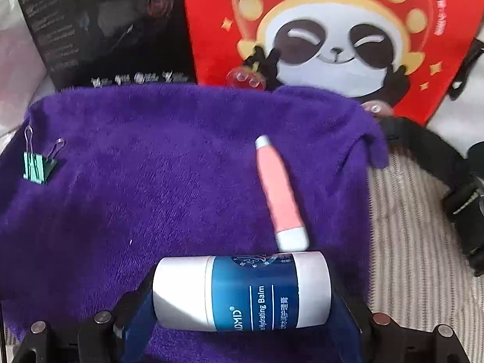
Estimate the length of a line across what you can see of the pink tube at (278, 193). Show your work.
Actual span: about 1.7 cm
Edges: (266, 197), (292, 190)
Span in the image = sqrt((292 - 266)^2 + (197 - 190)^2) = 27 px
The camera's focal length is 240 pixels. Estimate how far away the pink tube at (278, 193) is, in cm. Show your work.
Depth = focal length * actual span / span in the image = 240 * 1.7 / 27 = 15.1 cm
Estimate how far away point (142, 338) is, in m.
0.074
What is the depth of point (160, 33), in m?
0.165
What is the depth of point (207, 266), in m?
0.097
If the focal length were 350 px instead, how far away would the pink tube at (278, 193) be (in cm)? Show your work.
Depth = focal length * actual span / span in the image = 350 * 1.7 / 27 = 22.0 cm
